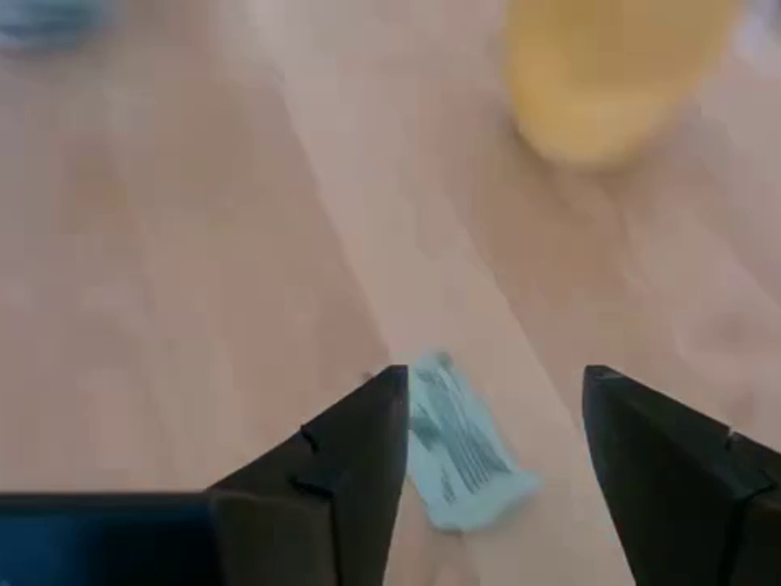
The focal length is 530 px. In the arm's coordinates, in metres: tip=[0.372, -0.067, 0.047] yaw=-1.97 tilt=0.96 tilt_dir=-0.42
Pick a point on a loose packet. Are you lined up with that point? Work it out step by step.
Loose packet: pixel (458, 443)
Spot straight below the gripper: (476, 461)
Error right in the image ≈ -0.005 m
Error up in the image ≈ 0.006 m
Image right, in the arm's axes = (cos(yaw), sin(yaw)) = (cos(-1.97), sin(-1.97)) = (-0.389, -0.921)
Image up, in the arm's axes = (-sin(yaw), cos(yaw)) = (0.921, -0.389)
Move = error right · image right + error up · image up = -0.005 · (-0.389, -0.921) + 0.006 · (0.921, -0.389) = (0.007, 0.002) m
Goal = tip + move = (0.372, -0.067) + (0.007, 0.002) = (0.379, -0.065) m
Length of the move = √(0.007² + 0.002²) = 0.007 m
Lined up (within 0.02 m)? 0.007 < 0.02, so yes
